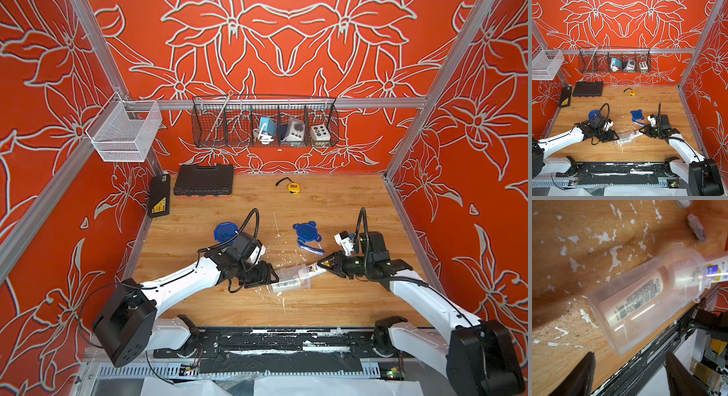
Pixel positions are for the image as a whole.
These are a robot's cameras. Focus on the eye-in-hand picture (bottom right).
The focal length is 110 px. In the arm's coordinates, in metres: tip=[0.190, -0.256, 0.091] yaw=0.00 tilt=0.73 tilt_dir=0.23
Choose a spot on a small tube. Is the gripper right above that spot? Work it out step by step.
Small tube: pixel (696, 228)
Going straight down, the gripper lands at: (593, 321)
Error right in the image ≈ 0.239 m
Error up in the image ≈ 0.132 m
Image right, in the arm's axes = (cos(yaw), sin(yaw)) = (cos(0.00), sin(0.00)) = (1.000, 0.000)
Image up, in the arm's axes = (-sin(yaw), cos(yaw)) = (0.000, 1.000)
Move = error right × image right + error up × image up = 0.239 × (1.000, 0.000) + 0.132 × (0.000, 1.000) = (0.239, 0.132) m
Target = tip + move = (0.190, -0.256) + (0.239, 0.132) = (0.429, -0.124) m
Length of the move = √(0.239² + 0.132²) = 0.273 m
Lined up (within 0.02 m)? 0.273 ≥ 0.02, so no
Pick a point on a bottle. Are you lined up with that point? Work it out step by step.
Bottle: pixel (726, 259)
Going straight down, the gripper lands at: (593, 321)
Error right in the image ≈ 0.158 m
Error up in the image ≈ 0.073 m
Image right, in the arm's axes = (cos(yaw), sin(yaw)) = (cos(0.00), sin(0.00)) = (1.000, 0.000)
Image up, in the arm's axes = (-sin(yaw), cos(yaw)) = (0.000, 1.000)
Move = error right × image right + error up × image up = 0.158 × (1.000, 0.000) + 0.073 × (0.000, 1.000) = (0.158, 0.073) m
Target = tip + move = (0.190, -0.256) + (0.158, 0.073) = (0.348, -0.183) m
Length of the move = √(0.158² + 0.073²) = 0.174 m
Lined up (within 0.02 m)? 0.174 ≥ 0.02, so no
